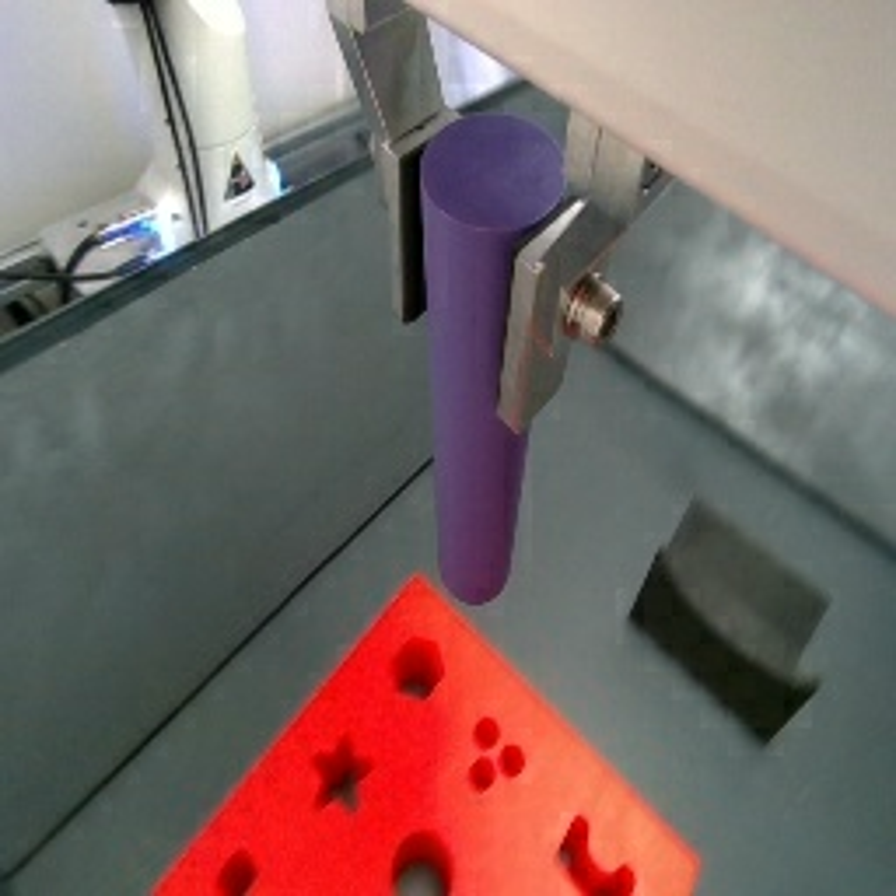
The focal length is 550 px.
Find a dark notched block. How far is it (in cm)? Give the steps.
Pixel: (750, 603)
Endpoints: (692, 671), (782, 563)
Size in pixels = √((782 - 692)² + (671 - 563)²) = 141 px
Physical size ≈ 11.1 cm
Depth = focal length · physical size / size in pixels = 550 · 11.1 / 141 = 43.3 cm
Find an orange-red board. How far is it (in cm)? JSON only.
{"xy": [425, 743], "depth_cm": 35.1}
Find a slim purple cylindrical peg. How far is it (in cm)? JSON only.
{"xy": [491, 183], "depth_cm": 12.1}
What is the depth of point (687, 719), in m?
0.422
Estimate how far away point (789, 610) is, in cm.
45.4
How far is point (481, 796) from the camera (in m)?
0.337
